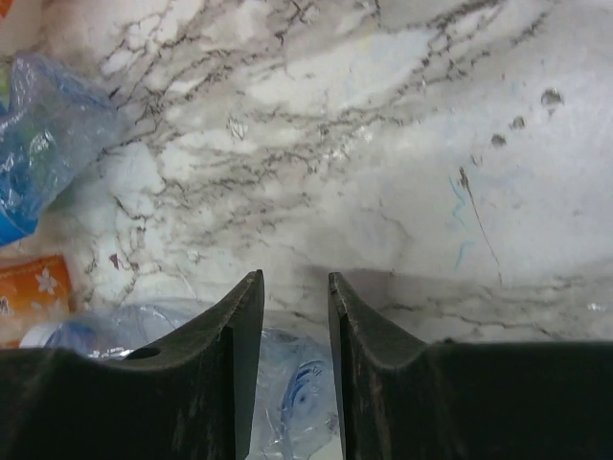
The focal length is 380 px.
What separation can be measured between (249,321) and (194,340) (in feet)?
0.12

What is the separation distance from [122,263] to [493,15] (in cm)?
21.4

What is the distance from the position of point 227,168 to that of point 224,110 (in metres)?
0.03

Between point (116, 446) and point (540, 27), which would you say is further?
point (540, 27)

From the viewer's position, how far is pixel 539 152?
4.77 inches

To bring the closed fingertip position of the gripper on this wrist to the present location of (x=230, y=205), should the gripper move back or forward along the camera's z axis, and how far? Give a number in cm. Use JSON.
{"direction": "forward", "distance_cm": 2.8}

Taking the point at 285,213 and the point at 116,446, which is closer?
the point at 116,446

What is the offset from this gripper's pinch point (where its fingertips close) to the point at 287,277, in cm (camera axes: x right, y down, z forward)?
(-0.4, 0.1, 2.1)

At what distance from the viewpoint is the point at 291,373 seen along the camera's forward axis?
0.17m

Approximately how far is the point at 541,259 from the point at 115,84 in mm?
215

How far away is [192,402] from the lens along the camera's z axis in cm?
6.4

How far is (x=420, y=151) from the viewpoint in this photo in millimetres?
137

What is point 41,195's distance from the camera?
179 millimetres

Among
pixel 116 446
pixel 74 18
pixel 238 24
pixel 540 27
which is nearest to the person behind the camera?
pixel 116 446

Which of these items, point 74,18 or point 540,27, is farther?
point 74,18

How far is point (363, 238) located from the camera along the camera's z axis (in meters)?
0.15

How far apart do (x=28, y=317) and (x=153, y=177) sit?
0.11 metres

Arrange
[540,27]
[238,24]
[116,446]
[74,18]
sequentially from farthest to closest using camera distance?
[74,18] > [238,24] > [540,27] > [116,446]

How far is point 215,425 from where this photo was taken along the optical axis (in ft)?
0.26

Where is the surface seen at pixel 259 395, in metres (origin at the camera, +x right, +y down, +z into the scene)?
(-0.025, 0.081, 0.186)

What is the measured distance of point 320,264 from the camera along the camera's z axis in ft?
0.53

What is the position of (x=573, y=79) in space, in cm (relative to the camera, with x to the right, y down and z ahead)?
(8.1, -4.7, 11.4)

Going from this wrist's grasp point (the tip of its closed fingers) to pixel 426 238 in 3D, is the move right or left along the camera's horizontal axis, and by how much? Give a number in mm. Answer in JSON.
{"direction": "right", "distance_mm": 50}

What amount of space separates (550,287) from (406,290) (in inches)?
1.91

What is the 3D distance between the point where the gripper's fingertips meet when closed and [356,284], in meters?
0.03

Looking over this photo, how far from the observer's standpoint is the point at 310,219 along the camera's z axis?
16.0 cm

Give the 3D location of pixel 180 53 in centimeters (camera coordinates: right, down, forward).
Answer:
(-6.1, -8.6, 17.7)
